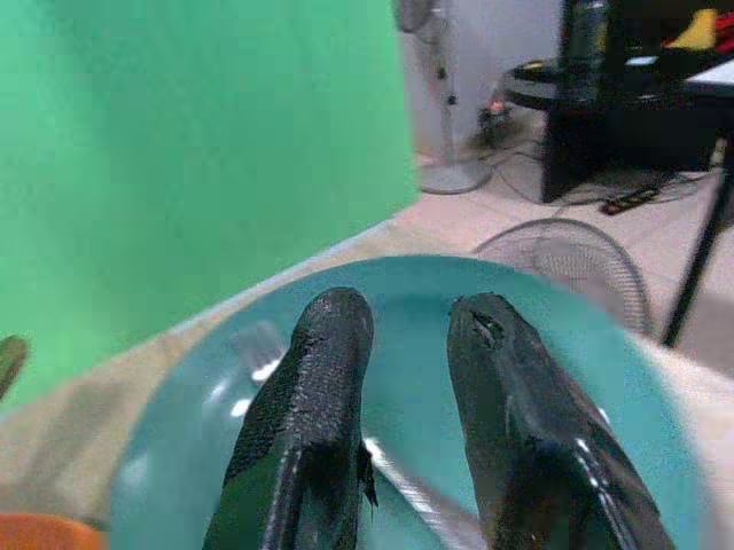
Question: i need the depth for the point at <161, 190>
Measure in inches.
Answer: 12.0 in

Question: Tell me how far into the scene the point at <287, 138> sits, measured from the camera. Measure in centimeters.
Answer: 33.9 cm

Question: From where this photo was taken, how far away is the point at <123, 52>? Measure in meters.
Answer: 0.264 m

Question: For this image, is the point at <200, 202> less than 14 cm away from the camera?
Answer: No

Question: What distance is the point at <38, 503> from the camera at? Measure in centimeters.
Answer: 23.3 cm

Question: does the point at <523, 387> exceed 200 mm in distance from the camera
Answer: No

